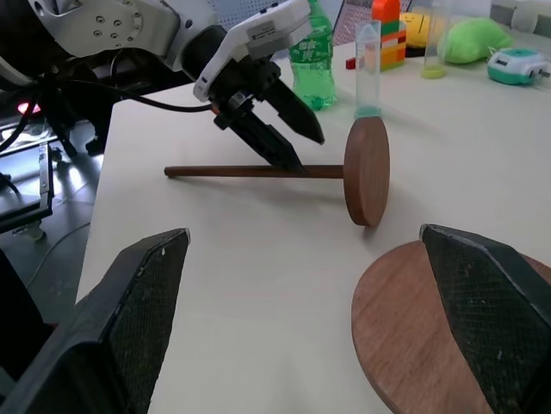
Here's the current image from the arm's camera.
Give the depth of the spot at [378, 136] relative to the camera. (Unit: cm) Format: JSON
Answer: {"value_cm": 27.2}
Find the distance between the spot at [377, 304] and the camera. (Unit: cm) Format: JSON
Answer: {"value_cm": 21.4}
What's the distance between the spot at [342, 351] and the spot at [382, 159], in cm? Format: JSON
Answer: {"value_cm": 15.7}
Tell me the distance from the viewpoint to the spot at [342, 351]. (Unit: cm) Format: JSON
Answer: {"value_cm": 20.4}
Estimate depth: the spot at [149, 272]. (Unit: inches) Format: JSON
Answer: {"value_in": 2.8}
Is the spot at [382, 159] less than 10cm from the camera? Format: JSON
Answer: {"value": false}
